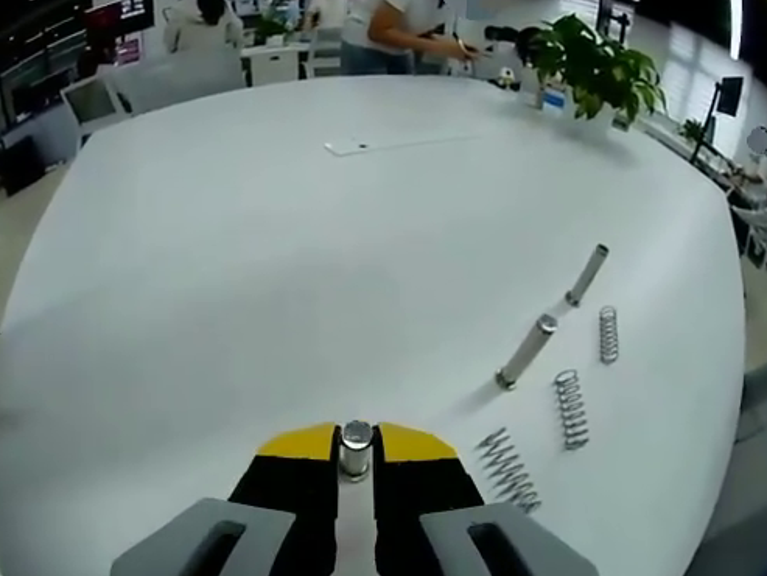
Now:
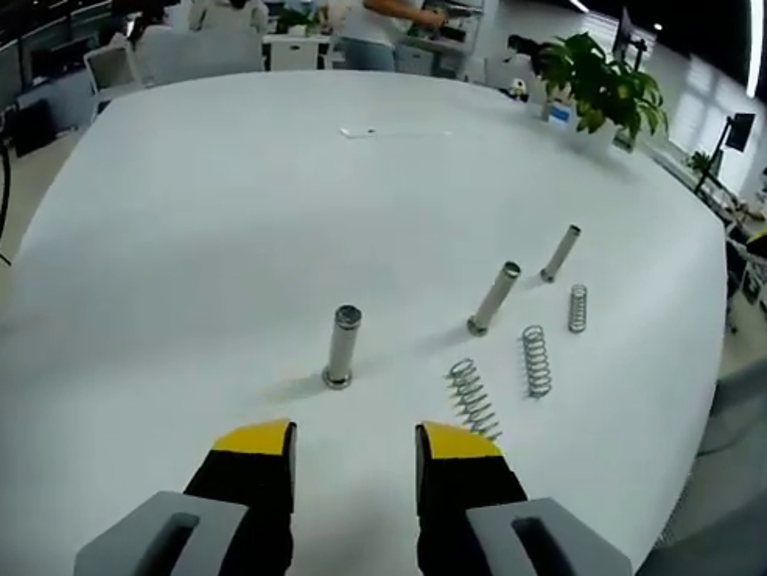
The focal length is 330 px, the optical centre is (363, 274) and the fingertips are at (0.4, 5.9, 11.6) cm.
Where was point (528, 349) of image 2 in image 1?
[561, 395]
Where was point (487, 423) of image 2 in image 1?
[524, 492]
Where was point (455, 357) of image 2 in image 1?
[486, 423]
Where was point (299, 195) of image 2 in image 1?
[293, 234]
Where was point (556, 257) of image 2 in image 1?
[582, 280]
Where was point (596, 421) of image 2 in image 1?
[632, 460]
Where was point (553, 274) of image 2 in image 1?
[579, 298]
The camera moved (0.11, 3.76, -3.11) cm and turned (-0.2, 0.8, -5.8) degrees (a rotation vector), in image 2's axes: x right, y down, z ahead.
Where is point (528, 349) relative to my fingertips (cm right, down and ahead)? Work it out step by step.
Match in image 1: (561, 395)
Lens distortion: too large to triangulate
Depth ≈ 21.2 cm
Right of the camera ≈ 11.9 cm
Down from the camera ≈ 5.4 cm
From the fingertips = (right, down, depth) - fingertips = (11.9, 5.4, 21.2) - (0.4, 5.9, 11.6) = (11.5, -0.5, 9.6) cm
Between the fingers? no
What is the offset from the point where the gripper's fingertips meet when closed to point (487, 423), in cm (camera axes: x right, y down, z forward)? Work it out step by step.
Match in image 1: (524, 492)
Lens distortion: too large to triangulate
Depth ≈ 17.0 cm
Right of the camera ≈ 7.3 cm
Down from the camera ≈ 8.8 cm
From the fingertips = (right, down, depth) - fingertips = (7.3, 8.8, 17.0) - (0.4, 5.9, 11.6) = (6.9, 2.9, 5.4) cm
Between the fingers? no
